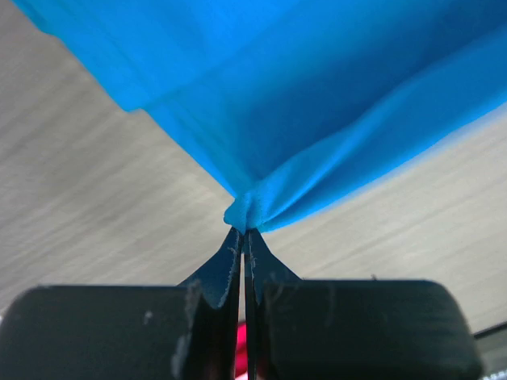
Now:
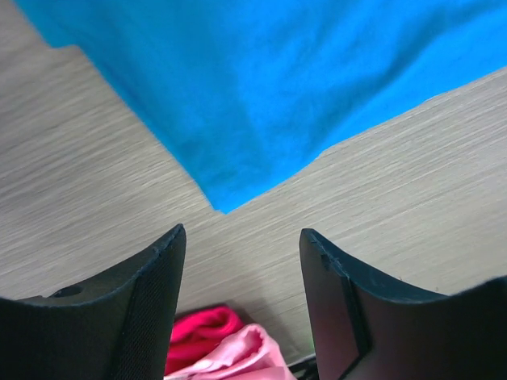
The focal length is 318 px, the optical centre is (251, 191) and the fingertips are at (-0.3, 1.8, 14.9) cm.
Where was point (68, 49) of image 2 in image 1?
[137, 112]
